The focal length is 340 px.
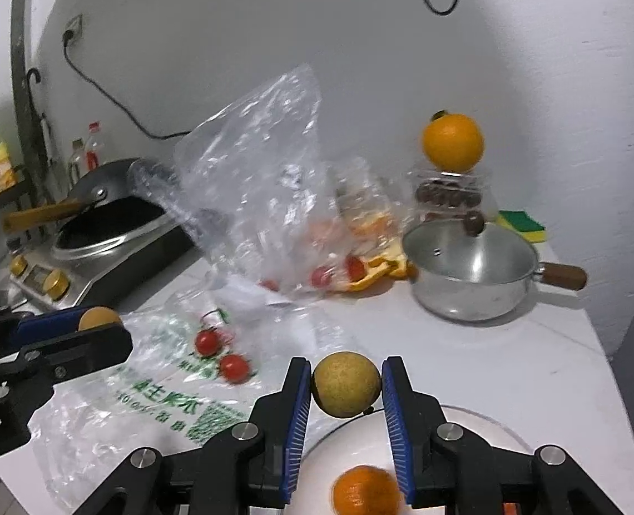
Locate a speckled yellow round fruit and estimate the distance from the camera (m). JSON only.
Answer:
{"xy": [346, 384], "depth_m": 0.105}

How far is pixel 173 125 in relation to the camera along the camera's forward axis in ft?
2.383

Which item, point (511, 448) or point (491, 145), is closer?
point (511, 448)

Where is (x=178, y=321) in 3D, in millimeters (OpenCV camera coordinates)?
(-160, 71, 369)

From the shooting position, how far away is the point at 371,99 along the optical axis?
0.572 m

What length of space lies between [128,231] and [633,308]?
3.409 feet

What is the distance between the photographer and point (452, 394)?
271 mm

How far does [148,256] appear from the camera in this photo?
47.7cm

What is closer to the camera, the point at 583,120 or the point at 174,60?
the point at 583,120

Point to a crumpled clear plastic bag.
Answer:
(262, 180)

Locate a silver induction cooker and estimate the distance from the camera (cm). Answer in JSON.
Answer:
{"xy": [100, 230], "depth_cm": 47.5}

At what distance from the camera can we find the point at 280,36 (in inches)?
22.22

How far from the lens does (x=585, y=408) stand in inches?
8.60

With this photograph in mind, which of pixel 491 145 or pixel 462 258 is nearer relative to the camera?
pixel 462 258

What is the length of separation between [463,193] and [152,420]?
1.658 feet

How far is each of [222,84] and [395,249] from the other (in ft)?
1.660

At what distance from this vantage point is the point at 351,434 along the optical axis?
0.223 m

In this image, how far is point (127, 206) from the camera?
1.733 feet

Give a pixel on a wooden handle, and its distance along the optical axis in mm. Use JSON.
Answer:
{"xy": [563, 276], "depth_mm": 316}

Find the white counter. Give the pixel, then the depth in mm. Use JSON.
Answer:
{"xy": [562, 358], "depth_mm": 279}

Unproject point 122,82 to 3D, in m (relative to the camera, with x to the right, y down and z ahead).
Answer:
(-0.520, -0.464, 0.713)

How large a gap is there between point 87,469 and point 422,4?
779mm

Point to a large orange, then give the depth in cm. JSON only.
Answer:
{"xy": [452, 142], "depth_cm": 44.5}
